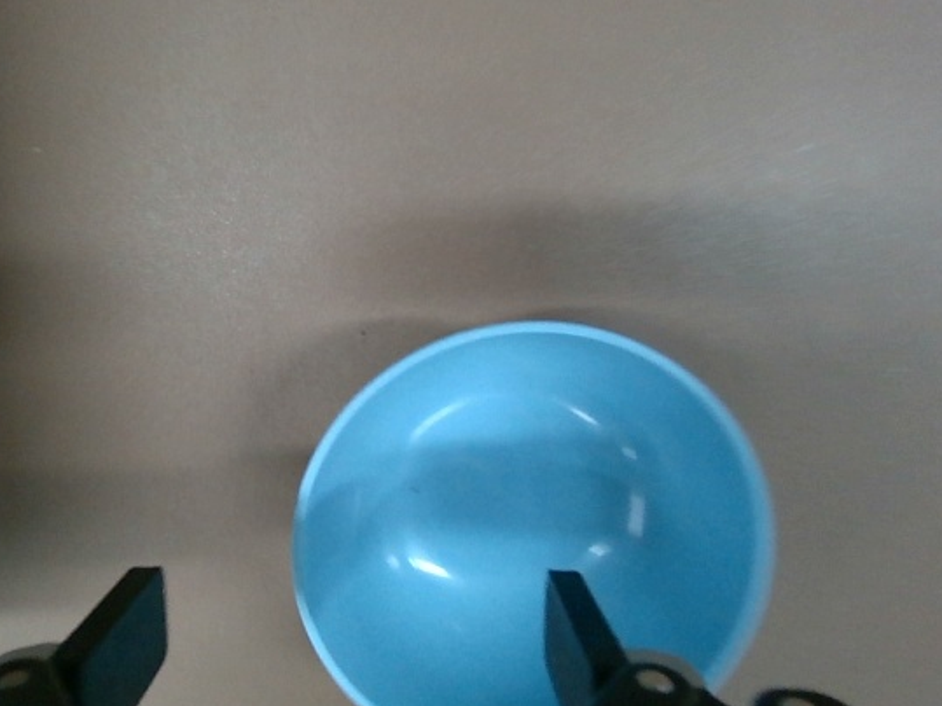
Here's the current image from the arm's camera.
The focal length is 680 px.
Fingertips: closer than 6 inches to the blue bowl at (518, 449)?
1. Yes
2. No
1. Yes
